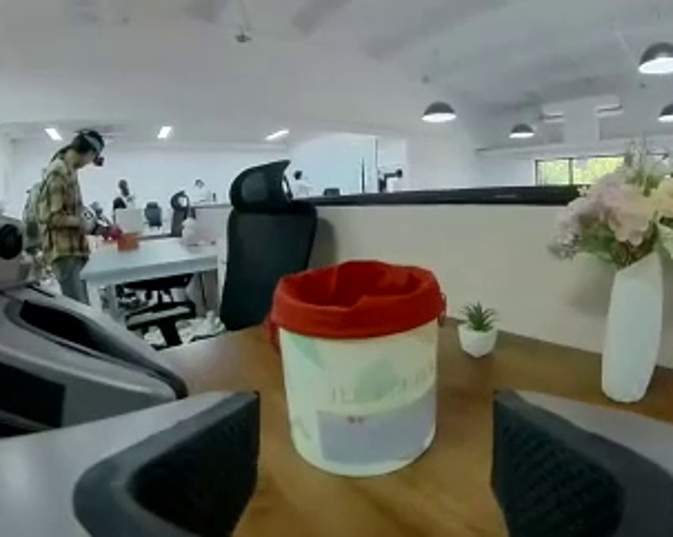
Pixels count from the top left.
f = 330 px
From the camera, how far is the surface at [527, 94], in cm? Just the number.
484.2
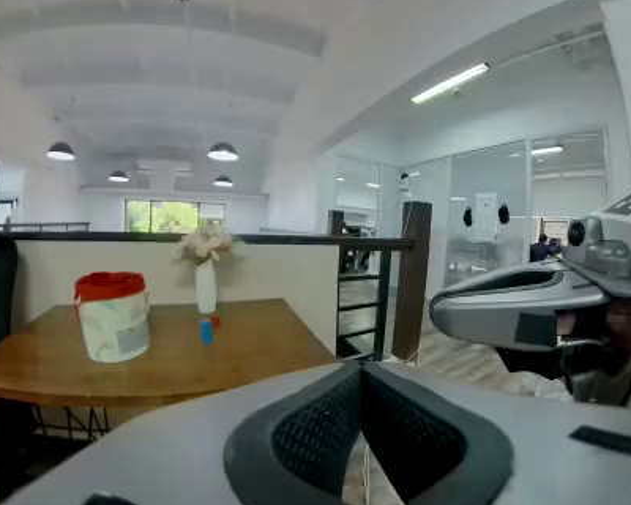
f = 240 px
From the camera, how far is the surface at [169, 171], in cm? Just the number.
555.8
